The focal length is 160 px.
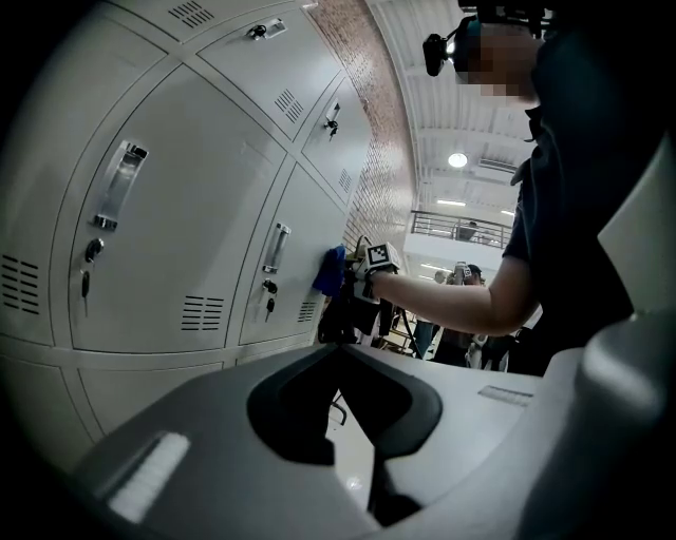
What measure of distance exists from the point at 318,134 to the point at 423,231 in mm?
5350

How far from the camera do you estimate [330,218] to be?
47.6 cm

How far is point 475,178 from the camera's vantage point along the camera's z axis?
3.47 metres

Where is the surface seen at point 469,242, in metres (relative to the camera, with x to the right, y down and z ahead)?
(3.893, -0.793, 3.912)

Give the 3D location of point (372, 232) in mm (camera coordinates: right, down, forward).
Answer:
(461, -489, 2088)

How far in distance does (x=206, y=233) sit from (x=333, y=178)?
1.242 ft

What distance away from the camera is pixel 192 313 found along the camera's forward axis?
199 mm

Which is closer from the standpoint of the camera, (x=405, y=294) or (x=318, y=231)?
(x=405, y=294)

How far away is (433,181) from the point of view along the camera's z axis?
4280 mm

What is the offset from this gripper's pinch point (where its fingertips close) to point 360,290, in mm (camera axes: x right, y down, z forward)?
(54, 7, 321)

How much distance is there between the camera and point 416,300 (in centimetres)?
35.6

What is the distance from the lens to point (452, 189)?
4.15 metres

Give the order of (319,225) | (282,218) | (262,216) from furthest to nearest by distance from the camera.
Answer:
1. (319,225)
2. (282,218)
3. (262,216)

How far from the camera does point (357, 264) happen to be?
1.471 feet

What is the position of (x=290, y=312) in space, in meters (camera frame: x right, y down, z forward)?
(-0.126, 0.118, 0.409)

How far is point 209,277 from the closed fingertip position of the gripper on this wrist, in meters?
0.24

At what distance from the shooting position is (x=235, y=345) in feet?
0.90

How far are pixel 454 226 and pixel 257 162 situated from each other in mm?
5634

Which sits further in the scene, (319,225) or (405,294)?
(319,225)

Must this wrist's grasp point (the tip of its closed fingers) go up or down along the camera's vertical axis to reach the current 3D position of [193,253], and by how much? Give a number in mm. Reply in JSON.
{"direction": "up", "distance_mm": 76}

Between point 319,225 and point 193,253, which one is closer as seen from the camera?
point 193,253

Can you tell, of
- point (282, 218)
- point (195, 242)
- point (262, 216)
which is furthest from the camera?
point (282, 218)

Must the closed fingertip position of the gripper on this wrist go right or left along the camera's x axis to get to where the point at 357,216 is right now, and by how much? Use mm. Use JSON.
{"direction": "right", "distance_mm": 198}

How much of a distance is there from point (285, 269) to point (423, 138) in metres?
5.19

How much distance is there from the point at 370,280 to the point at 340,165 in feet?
1.24

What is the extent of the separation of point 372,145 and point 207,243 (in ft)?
6.95

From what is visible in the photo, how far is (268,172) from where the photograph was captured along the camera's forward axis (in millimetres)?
266
